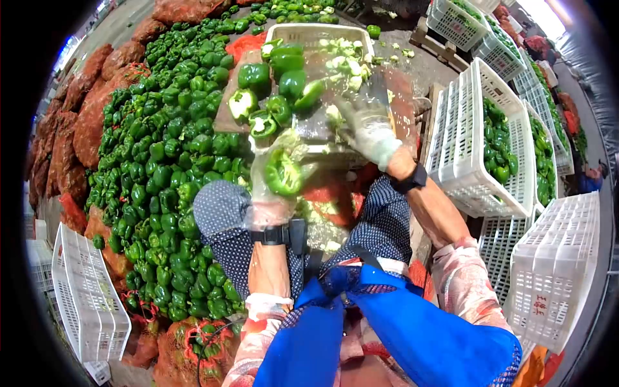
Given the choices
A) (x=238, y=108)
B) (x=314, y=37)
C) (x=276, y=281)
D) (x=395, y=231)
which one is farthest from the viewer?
(x=314, y=37)

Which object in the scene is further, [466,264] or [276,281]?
[276,281]

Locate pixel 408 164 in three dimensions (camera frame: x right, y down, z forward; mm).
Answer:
(128, -56, 289)

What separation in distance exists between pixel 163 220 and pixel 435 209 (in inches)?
32.06

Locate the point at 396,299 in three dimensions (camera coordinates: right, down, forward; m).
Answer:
(0.087, 0.124, 0.214)

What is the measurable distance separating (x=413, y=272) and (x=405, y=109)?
1.626 ft

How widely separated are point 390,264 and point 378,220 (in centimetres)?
12.2

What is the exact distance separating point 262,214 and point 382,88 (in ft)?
1.475

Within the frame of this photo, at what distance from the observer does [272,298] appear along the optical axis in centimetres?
30.7

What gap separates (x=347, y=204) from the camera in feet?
2.374

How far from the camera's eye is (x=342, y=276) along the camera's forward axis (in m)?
0.363

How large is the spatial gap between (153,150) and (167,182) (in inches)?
5.22

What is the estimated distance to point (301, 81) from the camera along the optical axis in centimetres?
38.2

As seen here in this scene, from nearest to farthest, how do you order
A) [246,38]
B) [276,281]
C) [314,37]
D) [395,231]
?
[276,281], [395,231], [314,37], [246,38]

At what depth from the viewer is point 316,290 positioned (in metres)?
0.315

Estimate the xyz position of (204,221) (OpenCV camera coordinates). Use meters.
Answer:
(-0.214, 0.038, 0.296)

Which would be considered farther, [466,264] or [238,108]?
[238,108]

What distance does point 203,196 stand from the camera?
11.78 inches

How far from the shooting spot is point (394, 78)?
497 millimetres

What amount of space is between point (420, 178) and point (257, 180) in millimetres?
264

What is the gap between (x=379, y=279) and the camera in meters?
0.357

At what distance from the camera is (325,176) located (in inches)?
25.76

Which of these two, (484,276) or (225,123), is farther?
(225,123)
